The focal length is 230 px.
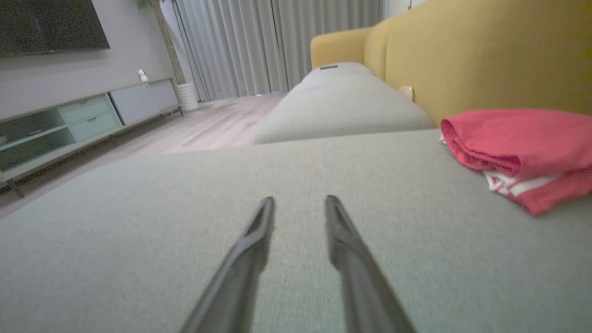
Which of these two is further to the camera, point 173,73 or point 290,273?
point 173,73

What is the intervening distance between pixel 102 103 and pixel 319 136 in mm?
2265

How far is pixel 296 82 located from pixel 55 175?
3152 mm

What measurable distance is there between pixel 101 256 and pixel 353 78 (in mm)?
1310

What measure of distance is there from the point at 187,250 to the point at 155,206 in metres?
0.123

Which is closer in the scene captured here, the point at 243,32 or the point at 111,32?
the point at 111,32

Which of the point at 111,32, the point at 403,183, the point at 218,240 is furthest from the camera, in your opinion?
the point at 111,32

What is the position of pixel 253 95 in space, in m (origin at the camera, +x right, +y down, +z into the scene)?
(-0.725, -1.516, 3.866)

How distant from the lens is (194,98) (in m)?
3.317

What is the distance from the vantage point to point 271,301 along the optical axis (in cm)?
18.2

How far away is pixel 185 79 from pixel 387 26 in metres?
3.249

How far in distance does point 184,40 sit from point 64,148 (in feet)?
9.040

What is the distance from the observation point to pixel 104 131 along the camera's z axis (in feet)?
6.477

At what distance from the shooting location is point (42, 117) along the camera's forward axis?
1.544 m

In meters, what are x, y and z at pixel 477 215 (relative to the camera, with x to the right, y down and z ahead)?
(0.180, 0.031, 0.221)

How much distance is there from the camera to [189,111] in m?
3.324

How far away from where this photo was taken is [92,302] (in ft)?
0.676

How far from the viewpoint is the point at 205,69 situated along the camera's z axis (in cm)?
377.0

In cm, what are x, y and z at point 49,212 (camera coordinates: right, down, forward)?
(-41.1, 4.8, 35.9)

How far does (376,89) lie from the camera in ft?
3.028

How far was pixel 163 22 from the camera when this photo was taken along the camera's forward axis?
2.900 meters

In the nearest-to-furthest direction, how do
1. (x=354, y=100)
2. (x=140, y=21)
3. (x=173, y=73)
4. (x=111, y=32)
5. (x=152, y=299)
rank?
1. (x=152, y=299)
2. (x=354, y=100)
3. (x=111, y=32)
4. (x=140, y=21)
5. (x=173, y=73)

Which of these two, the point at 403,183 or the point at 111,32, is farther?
the point at 111,32
